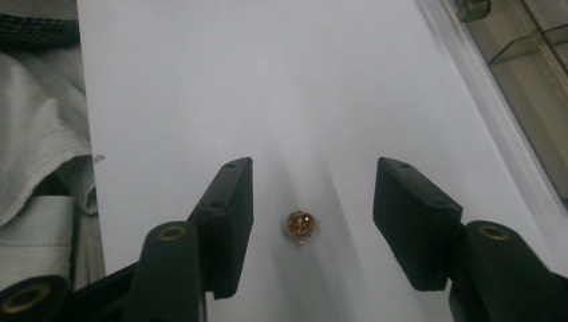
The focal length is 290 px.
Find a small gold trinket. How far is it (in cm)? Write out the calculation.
Location: (300, 220)
Edge pixels: (294, 237), (306, 213)
Size in pixels = √((306 - 294)² + (237 - 213)²) = 27 px
Real size ≈ 1.1 cm
Depth = focal length × real size / size in pixels = 290 × 1.1 / 27 = 11.8 cm
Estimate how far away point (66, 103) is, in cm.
21.7
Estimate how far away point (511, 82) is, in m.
0.137
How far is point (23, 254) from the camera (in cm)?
13.6
